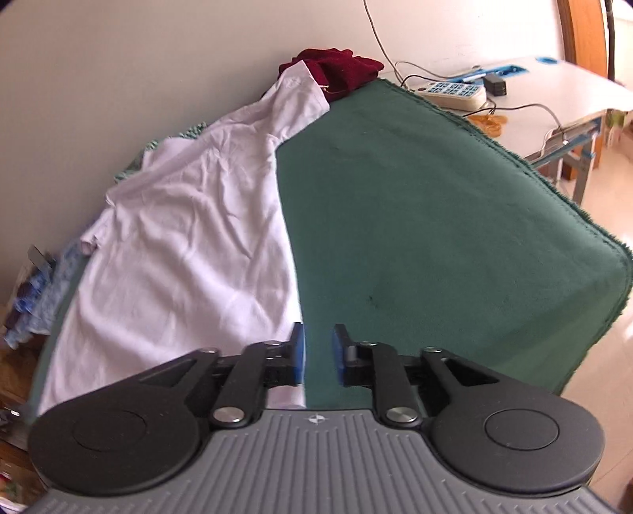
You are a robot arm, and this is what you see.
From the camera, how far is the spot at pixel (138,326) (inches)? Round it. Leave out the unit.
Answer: 13
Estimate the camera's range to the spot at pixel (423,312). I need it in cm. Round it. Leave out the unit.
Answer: 21
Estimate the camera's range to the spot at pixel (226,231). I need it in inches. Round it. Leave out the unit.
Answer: 15
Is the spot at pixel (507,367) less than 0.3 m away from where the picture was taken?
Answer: yep
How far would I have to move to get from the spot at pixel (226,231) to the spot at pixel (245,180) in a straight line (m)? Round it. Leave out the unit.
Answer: 0.11
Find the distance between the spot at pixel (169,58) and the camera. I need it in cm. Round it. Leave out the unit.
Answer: 56
